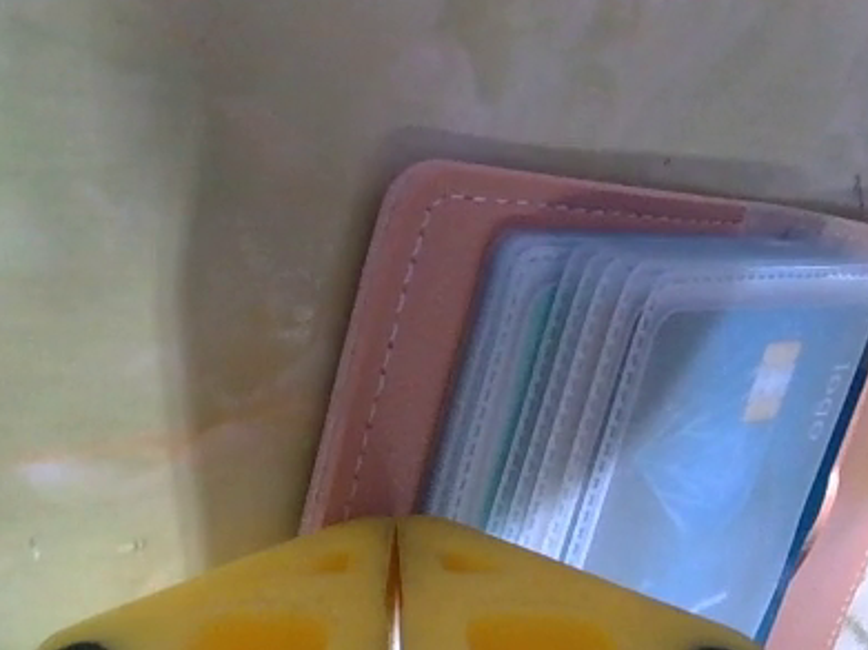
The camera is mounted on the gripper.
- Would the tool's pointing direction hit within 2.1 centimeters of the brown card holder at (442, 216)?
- no
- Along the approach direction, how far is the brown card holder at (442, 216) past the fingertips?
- Estimated 0.6 centimeters.
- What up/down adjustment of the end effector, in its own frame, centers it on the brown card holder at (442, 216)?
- It's 3.3 centimeters up.
